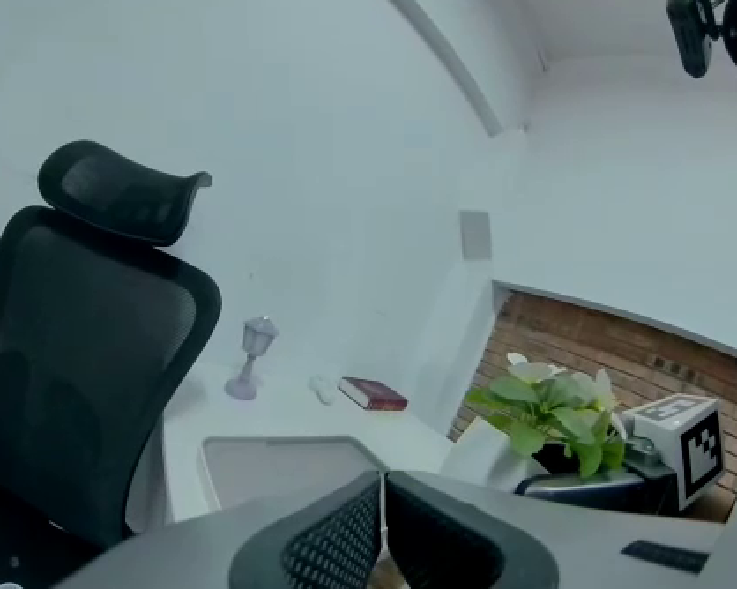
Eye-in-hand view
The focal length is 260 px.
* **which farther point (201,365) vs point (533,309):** point (533,309)
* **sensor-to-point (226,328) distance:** 25.0 inches
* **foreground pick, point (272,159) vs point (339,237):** point (272,159)
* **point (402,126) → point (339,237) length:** 18.3 inches
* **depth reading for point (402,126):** 34.1 inches
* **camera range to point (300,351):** 30.6 inches
